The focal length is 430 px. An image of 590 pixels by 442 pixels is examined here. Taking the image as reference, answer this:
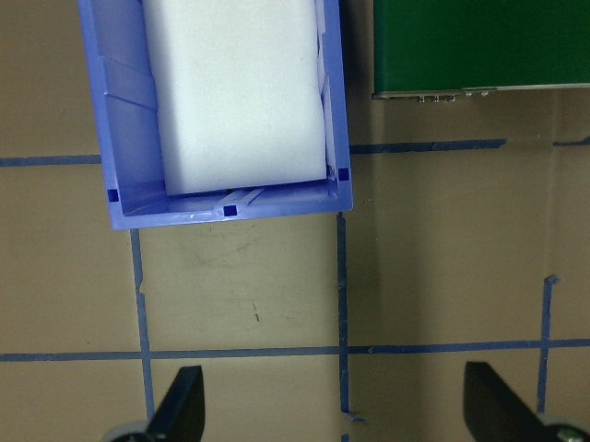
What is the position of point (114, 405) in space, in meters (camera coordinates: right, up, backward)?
(-0.232, -0.233, -0.537)

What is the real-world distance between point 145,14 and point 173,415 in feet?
1.383

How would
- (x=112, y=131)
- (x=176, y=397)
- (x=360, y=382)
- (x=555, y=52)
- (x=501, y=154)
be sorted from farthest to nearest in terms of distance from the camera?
(x=360, y=382) → (x=501, y=154) → (x=555, y=52) → (x=112, y=131) → (x=176, y=397)

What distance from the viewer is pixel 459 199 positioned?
481mm

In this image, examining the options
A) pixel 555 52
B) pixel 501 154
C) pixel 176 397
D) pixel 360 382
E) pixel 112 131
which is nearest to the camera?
pixel 176 397

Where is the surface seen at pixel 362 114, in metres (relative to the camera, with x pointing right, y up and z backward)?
(0.070, 0.118, -0.469)

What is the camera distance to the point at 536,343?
0.506m

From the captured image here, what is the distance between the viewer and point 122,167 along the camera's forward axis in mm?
361

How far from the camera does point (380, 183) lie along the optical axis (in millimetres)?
481

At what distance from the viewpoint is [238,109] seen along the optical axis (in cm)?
43.6

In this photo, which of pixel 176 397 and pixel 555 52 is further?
pixel 555 52

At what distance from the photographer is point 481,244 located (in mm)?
489

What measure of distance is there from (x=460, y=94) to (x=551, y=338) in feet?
1.038

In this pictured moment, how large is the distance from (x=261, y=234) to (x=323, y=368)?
18.2cm

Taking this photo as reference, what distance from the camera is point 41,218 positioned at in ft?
1.639

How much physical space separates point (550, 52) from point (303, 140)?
0.793ft

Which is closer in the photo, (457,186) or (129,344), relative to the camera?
(457,186)

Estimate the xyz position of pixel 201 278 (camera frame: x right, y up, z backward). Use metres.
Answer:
(-0.115, -0.068, -0.506)

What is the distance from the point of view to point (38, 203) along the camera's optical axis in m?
0.497

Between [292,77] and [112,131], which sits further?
[292,77]

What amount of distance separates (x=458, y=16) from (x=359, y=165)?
172mm

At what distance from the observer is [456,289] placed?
499 millimetres

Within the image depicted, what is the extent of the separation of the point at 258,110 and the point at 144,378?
0.356 metres
